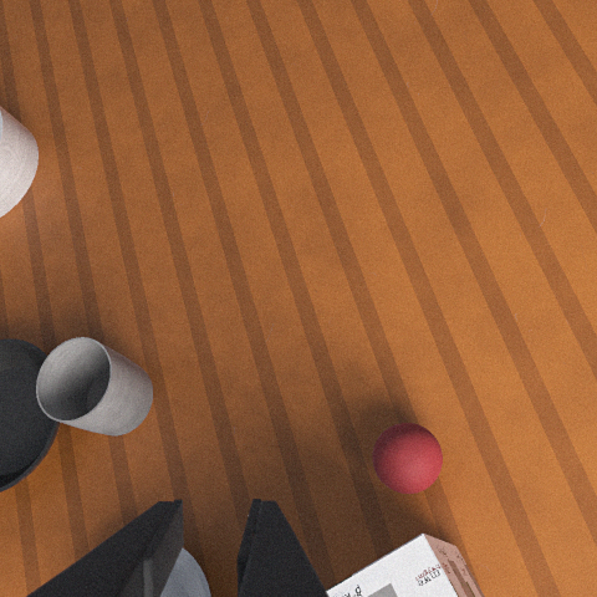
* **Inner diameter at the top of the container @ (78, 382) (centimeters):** 6
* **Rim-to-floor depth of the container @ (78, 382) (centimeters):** 6
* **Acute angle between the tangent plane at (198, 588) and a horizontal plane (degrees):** 48
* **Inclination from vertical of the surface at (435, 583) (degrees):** 90
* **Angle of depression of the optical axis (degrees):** 62
